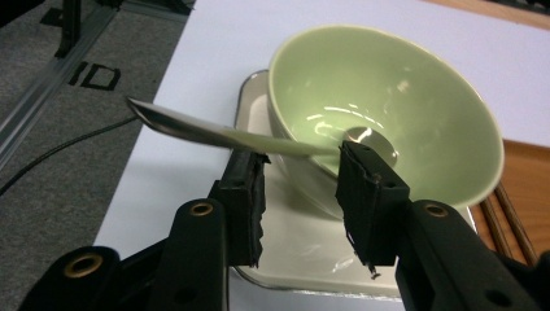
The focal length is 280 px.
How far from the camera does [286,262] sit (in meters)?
0.151

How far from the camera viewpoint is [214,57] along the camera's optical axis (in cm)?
23.0

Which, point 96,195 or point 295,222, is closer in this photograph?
point 295,222

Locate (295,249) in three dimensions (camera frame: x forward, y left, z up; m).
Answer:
(0.156, -0.011, -0.052)

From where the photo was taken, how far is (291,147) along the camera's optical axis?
3.63 inches

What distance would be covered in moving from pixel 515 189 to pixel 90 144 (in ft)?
3.138

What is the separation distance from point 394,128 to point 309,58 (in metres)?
0.079

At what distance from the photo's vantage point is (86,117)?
2.853 feet

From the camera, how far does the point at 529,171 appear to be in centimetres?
22.2

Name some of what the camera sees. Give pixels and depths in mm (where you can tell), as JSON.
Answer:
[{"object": "metal spoon", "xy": [214, 132]}, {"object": "pale green bowl", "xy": [414, 103], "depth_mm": 184}, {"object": "white plate", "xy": [292, 253], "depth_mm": 154}]

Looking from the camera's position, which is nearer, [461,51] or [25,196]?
[461,51]

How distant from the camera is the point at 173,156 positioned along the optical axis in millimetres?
175

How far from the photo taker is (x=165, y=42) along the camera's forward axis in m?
1.106

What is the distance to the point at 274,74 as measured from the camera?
13.7 cm

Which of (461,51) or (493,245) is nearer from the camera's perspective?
(493,245)

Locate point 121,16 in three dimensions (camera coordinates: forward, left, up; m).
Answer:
(1.137, 0.626, 0.570)

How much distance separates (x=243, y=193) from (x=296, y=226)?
0.316 feet

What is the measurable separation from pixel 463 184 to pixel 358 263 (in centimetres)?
6.8
